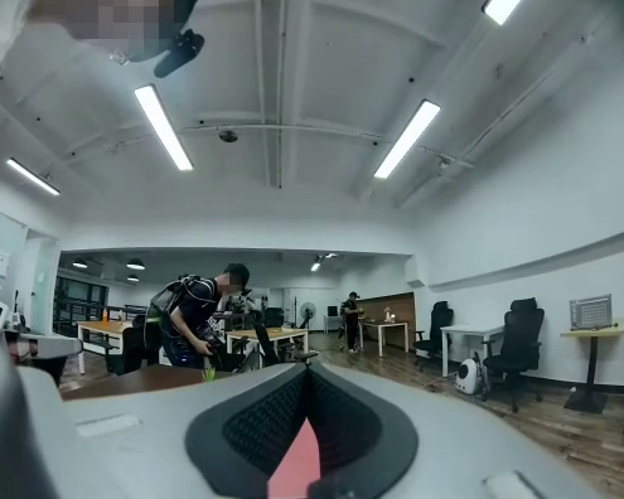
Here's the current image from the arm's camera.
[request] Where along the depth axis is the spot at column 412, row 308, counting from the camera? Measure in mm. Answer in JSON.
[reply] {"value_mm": 3686}
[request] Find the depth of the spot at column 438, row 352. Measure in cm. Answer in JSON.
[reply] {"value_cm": 254.7}
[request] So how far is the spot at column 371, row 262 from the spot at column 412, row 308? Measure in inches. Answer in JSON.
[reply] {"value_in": 77.5}
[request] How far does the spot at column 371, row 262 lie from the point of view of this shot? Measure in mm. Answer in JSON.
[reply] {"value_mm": 5396}
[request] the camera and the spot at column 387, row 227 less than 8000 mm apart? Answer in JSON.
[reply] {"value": true}
